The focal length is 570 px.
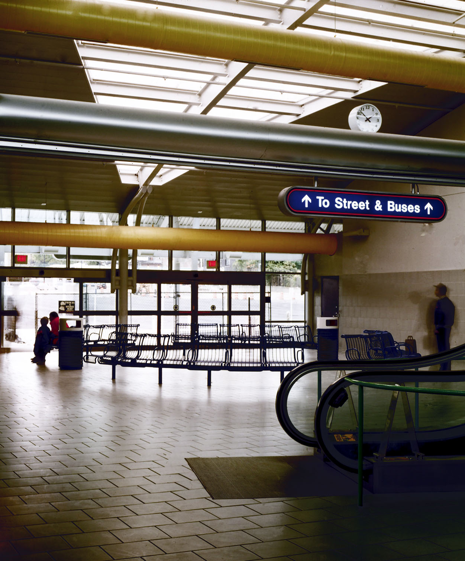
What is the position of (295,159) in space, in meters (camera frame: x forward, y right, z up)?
(6.38, 0.70, 1.35)

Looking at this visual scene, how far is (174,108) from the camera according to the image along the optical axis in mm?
10102

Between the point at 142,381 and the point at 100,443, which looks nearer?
the point at 100,443

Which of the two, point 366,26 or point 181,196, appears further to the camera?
point 181,196

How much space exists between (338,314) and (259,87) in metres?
9.74

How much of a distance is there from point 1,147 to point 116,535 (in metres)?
3.87

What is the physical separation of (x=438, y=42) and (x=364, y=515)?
6148 mm

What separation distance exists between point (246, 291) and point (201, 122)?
12.7m

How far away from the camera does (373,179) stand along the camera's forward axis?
6738mm

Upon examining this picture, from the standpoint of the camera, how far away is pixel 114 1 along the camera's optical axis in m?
6.73

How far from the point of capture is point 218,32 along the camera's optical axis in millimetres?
5207

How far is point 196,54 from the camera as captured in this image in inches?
211

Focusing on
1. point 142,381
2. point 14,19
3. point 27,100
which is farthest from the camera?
point 142,381

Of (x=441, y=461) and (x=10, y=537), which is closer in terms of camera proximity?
(x=10, y=537)

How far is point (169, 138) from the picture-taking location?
19.3 ft

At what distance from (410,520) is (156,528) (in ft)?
5.74

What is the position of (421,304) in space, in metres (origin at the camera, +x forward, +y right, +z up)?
(12.86, 4.25, -0.54)

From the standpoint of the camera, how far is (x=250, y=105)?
9906 mm

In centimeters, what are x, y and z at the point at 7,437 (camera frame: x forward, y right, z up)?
(623, -245, -171)

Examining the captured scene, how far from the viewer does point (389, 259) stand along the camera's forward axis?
13930 mm

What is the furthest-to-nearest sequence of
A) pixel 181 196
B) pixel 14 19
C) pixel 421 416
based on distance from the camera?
pixel 181 196, pixel 421 416, pixel 14 19

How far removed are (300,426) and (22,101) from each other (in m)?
4.62

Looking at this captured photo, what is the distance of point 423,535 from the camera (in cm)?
368
